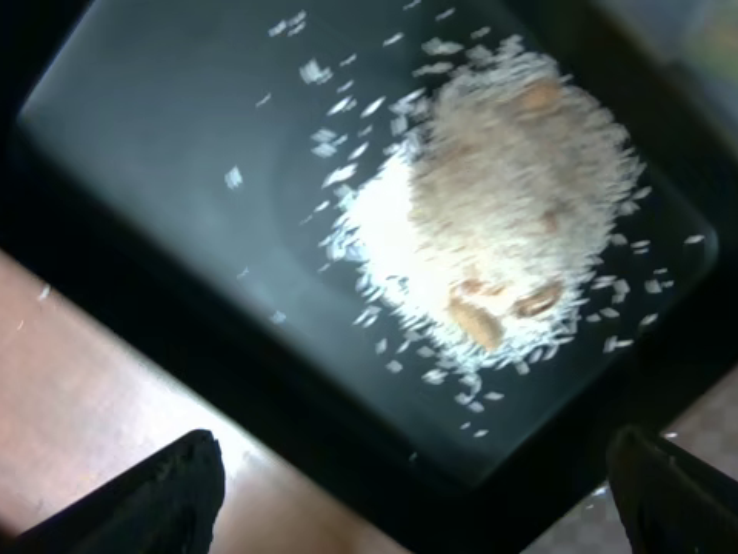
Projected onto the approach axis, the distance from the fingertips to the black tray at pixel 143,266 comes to eleven centimetres.
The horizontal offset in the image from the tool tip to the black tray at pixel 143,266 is eleven centimetres to the left.
